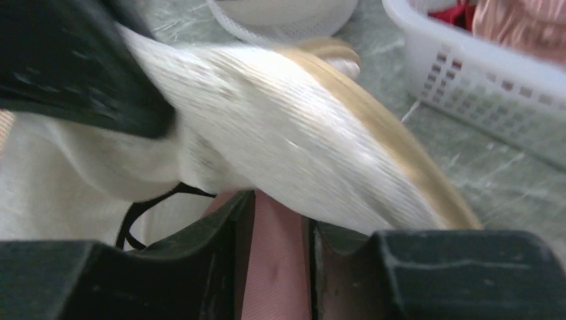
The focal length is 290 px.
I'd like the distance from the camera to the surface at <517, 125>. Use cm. 20.7 cm.
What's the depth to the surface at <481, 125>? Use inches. 9.3 in.
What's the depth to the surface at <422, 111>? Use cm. 26.0 cm.
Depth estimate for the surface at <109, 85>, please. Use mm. 66 mm.
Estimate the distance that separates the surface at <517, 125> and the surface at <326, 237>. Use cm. 20.5 cm.
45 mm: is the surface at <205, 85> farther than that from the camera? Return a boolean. True
